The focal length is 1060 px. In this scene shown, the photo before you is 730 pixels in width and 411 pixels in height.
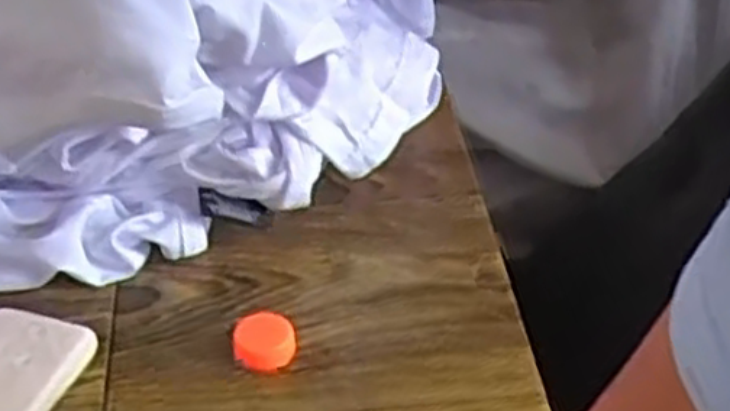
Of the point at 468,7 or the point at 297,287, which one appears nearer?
the point at 297,287

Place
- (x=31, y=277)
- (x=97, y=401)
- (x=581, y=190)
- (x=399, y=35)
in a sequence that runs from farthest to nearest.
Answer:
1. (x=581, y=190)
2. (x=399, y=35)
3. (x=31, y=277)
4. (x=97, y=401)

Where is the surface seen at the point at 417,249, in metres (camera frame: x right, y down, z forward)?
(0.032, 0.026, 0.638)

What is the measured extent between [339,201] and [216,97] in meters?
0.182

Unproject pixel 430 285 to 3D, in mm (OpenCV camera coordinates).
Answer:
(38, 46, 610)

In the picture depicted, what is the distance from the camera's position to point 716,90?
1065mm

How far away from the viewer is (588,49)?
4.220 ft

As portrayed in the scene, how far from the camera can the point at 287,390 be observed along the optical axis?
0.540 metres

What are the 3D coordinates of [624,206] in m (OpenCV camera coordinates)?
(0.264, 0.001, 1.072)

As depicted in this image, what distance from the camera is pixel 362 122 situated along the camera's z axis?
637 millimetres

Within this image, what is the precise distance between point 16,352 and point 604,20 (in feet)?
3.069

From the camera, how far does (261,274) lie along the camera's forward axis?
611 mm

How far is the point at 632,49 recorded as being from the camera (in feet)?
4.193

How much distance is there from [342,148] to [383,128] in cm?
3.3

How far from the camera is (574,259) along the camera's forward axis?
106.9 cm

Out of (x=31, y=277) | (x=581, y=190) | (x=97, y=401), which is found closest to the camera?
(x=97, y=401)

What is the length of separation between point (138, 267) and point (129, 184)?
0.050 meters

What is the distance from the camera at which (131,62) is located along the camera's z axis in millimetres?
469

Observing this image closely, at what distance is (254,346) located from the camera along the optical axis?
0.549 meters

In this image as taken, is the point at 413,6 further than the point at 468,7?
No

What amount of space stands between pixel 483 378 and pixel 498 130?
761mm

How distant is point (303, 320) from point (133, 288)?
10.2 cm

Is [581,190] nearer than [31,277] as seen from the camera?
No
